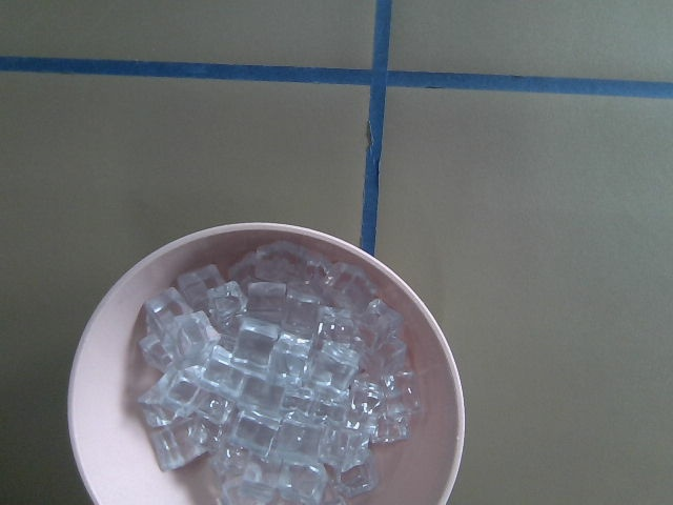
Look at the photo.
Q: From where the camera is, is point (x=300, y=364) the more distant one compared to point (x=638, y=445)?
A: no
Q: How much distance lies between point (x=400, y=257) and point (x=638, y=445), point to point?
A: 21.1 centimetres
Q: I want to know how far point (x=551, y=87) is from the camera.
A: 31.6 centimetres
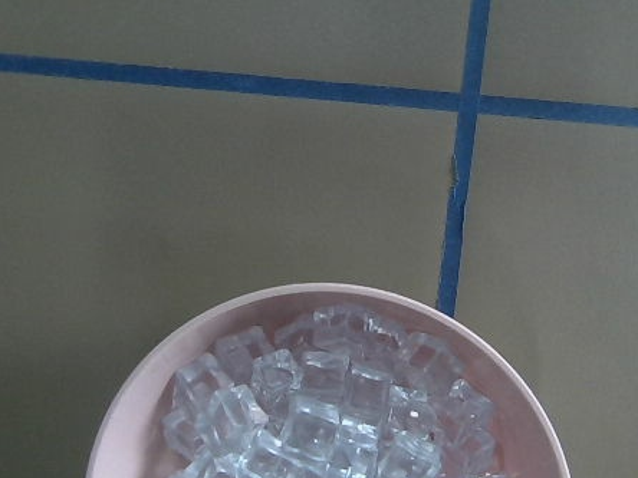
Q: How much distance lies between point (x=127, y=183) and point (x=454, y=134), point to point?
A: 18.2 centimetres
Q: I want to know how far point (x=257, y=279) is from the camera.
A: 36.8 centimetres
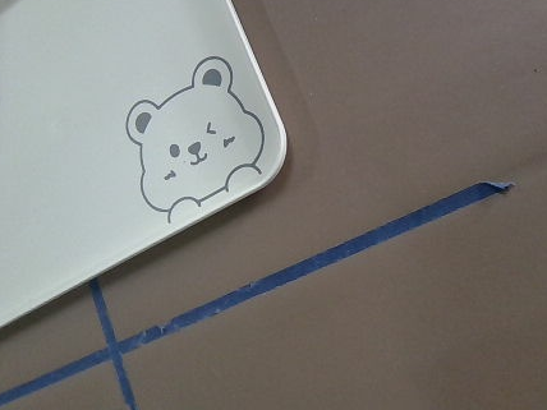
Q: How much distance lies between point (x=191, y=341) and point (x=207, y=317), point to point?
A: 2.3 centimetres
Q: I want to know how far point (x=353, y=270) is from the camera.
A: 38.5 centimetres
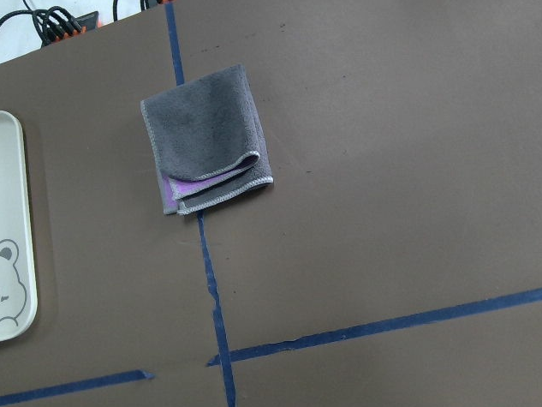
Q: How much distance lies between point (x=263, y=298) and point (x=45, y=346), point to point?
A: 24.0 centimetres
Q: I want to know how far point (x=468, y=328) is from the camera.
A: 33.5 centimetres
